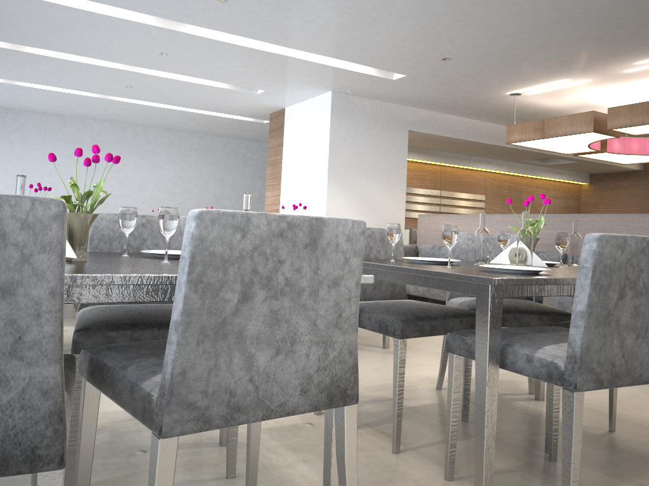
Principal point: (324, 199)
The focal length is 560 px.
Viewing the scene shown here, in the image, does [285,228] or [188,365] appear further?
[285,228]

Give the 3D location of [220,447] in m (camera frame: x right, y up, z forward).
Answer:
(-0.34, -0.83, 1.86)

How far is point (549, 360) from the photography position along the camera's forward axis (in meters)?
1.40

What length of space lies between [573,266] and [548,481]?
3.12 feet

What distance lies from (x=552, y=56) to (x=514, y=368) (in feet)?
14.9

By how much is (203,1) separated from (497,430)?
12.2 feet

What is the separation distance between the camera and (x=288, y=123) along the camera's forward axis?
8.02 metres

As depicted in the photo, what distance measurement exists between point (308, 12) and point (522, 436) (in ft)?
11.6

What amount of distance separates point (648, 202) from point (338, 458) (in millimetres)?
11035

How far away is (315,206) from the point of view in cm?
717

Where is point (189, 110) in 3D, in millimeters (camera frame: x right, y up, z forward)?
(-2108, 1382, 8729)

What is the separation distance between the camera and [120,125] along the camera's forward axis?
10078mm

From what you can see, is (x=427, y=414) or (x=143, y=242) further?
(x=427, y=414)

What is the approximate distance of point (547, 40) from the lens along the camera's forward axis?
16.1 feet

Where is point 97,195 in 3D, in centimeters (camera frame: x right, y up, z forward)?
(-54, 1, 133)

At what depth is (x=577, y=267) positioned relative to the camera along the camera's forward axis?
2.34 metres

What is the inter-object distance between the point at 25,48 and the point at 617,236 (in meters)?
6.32

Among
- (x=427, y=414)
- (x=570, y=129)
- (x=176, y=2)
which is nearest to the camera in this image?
(x=427, y=414)

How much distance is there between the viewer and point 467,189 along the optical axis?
392 inches

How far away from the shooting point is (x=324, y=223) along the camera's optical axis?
1.07 meters

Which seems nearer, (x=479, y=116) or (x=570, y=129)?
(x=570, y=129)

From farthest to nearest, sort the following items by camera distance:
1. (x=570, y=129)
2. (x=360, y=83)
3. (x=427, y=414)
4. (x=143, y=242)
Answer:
(x=360, y=83) → (x=570, y=129) → (x=427, y=414) → (x=143, y=242)

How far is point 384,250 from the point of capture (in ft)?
7.93
